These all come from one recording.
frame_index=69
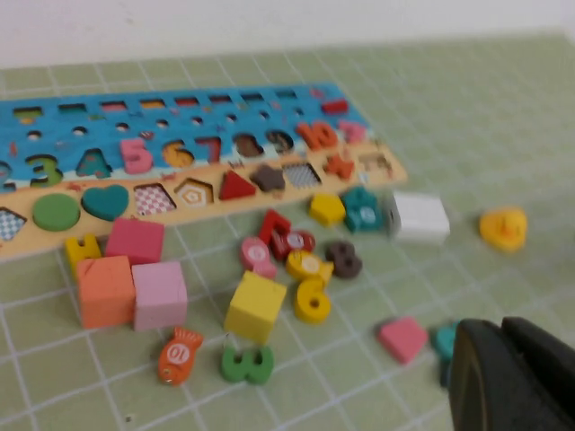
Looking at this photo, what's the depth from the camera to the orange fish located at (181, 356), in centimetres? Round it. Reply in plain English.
In this image, the depth of the orange fish located at (181, 356) is roughly 38 cm.

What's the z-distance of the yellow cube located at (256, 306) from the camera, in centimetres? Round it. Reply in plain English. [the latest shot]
From the lens, the yellow cube located at (256, 306) is about 39 cm away.

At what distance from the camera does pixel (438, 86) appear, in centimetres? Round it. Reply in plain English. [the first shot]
The distance from the camera to pixel (438, 86) comes out to 76 cm.

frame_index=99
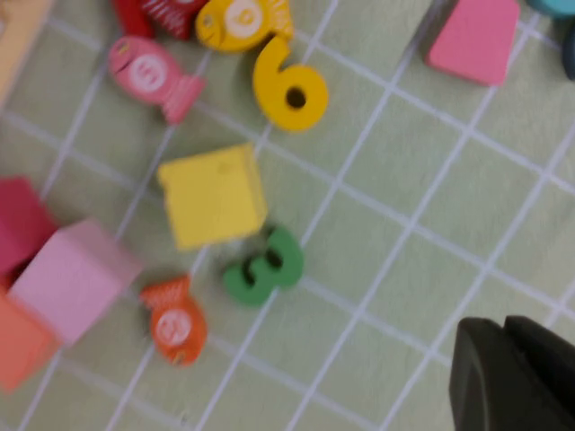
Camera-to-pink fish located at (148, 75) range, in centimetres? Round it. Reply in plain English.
In camera coordinates, the pink fish located at (148, 75) has a depth of 23 cm.

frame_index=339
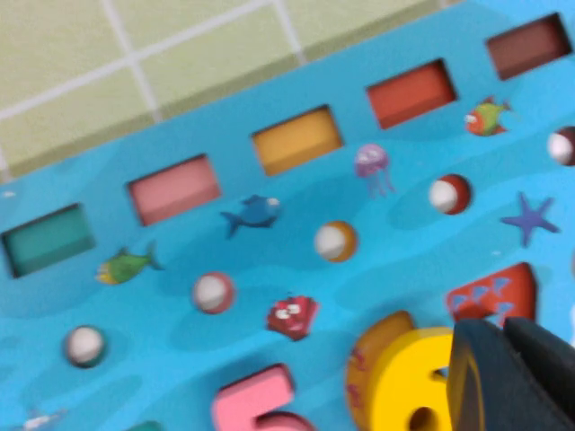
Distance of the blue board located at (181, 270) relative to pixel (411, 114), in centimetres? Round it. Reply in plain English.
Measured in 3D, the distance from pixel (411, 114) to the blue board located at (181, 270) is 9 cm.

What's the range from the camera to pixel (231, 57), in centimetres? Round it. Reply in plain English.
In this image, the depth of pixel (231, 57) is roughly 17 cm.

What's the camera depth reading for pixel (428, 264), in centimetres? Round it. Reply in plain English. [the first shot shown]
The depth of pixel (428, 264) is 52 cm.

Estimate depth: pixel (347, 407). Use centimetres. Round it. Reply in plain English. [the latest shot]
As far as I can tell, pixel (347, 407) is 16 cm from the camera.

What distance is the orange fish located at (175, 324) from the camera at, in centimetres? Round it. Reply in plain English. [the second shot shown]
The orange fish located at (175, 324) appears at a camera distance of 25 cm.

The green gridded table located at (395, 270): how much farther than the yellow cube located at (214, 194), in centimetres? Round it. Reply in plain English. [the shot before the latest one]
Subtracting the depth of the yellow cube located at (214, 194) from that of the green gridded table located at (395, 270) gives 4 cm.

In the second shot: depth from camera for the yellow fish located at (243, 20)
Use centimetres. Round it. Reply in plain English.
Measured from the camera, the yellow fish located at (243, 20) is 23 cm away.

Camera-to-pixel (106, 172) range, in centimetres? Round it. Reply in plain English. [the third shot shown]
The z-distance from the camera to pixel (106, 172) is 16 cm.

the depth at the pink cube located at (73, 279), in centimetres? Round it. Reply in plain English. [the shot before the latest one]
The camera is separated from the pink cube located at (73, 279) by 23 cm.

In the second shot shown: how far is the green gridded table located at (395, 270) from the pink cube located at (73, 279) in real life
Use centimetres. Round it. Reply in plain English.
Measured point to point, the pink cube located at (73, 279) and the green gridded table located at (395, 270) are 14 cm apart.

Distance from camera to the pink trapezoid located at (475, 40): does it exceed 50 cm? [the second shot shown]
nope

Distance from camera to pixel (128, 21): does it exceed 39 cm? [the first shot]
yep

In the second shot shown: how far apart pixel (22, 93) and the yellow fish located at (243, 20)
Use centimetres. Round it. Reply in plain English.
The 3D distance between pixel (22, 93) and the yellow fish located at (243, 20) comes to 11 cm.

